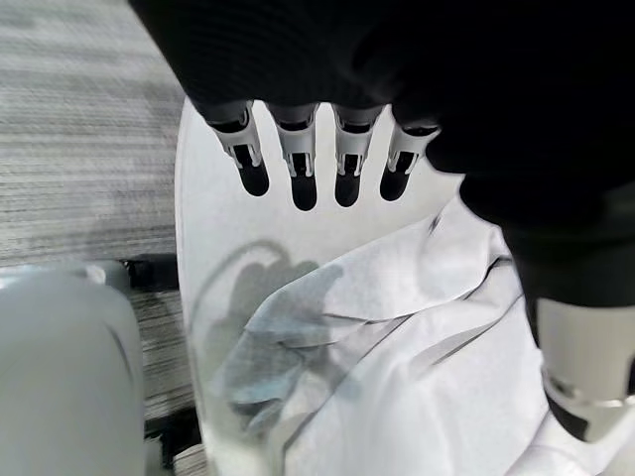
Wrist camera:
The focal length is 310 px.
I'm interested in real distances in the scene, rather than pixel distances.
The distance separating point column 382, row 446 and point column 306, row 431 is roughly 2 inches.
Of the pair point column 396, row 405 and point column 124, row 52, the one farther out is point column 124, row 52.
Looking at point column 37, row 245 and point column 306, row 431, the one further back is point column 37, row 245.
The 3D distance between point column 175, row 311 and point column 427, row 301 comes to 18 inches.
